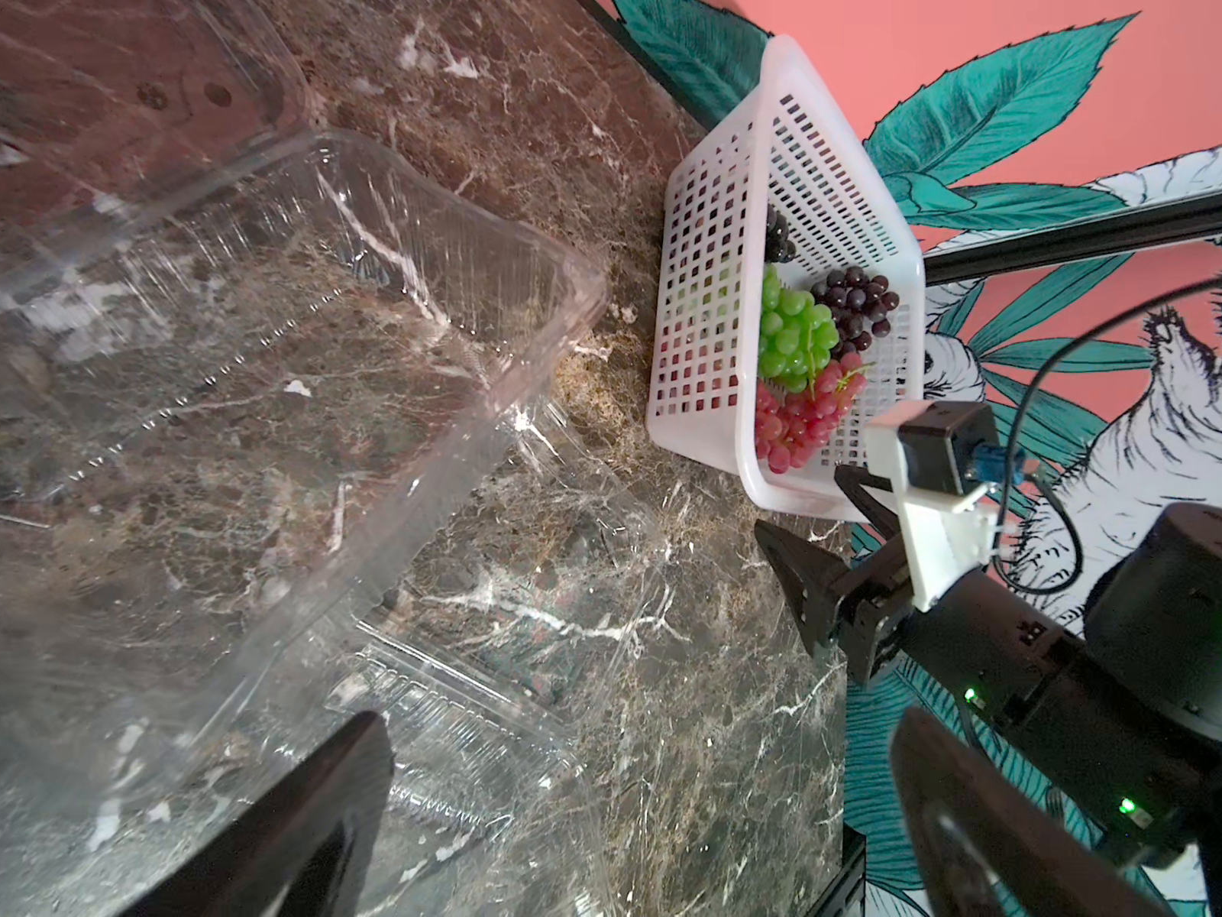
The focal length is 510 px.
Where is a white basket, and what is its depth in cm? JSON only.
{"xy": [717, 234], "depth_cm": 31.7}
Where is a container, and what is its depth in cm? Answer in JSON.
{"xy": [208, 409], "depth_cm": 18.8}
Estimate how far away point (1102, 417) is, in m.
0.579
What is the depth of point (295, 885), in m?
0.077
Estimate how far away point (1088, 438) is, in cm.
58.6
